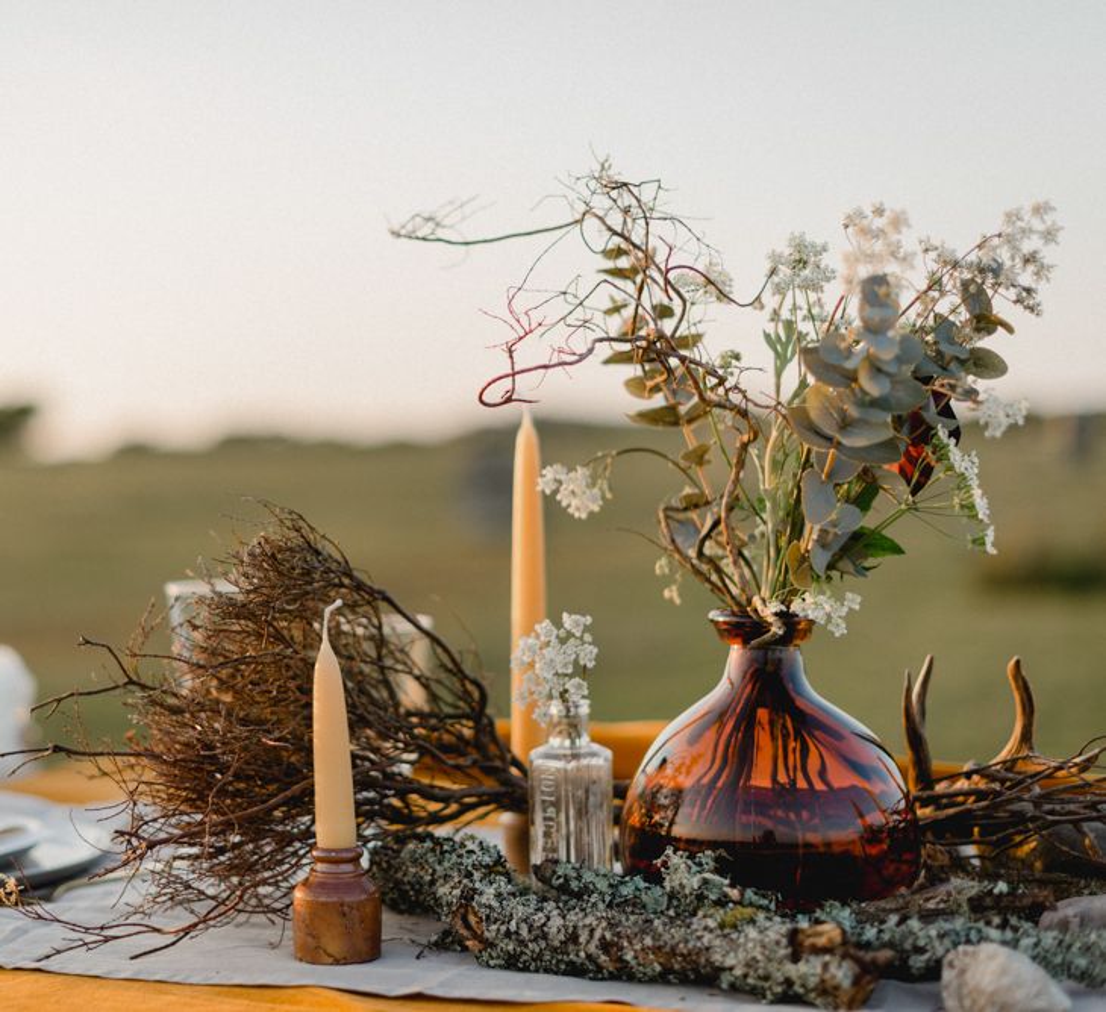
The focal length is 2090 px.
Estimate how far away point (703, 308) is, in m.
1.261
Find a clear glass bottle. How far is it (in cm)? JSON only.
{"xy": [571, 793], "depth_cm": 125.9}
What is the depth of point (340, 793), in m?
1.149
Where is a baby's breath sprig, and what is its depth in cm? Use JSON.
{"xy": [555, 665], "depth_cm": 122.6}
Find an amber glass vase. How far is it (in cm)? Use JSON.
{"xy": [773, 782], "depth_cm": 116.6}
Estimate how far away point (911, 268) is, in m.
1.187
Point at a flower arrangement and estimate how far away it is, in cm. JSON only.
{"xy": [794, 417], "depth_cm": 113.7}
